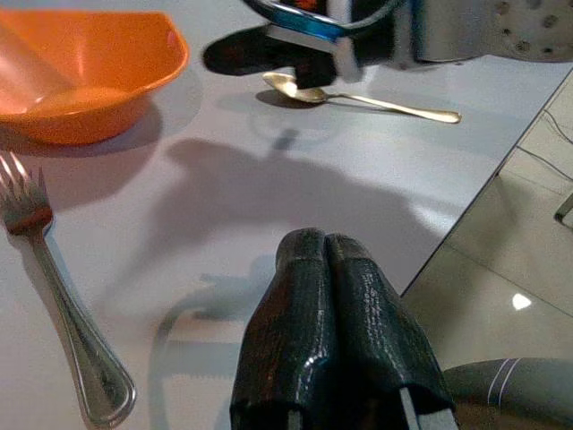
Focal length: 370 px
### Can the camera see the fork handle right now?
yes

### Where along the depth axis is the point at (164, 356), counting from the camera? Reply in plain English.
Maybe 6.6 inches.

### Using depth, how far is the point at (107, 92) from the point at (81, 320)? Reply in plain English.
approx 9.0 inches

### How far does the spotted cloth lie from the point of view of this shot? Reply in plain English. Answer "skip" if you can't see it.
skip

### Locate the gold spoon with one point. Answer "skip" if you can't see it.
(358, 98)

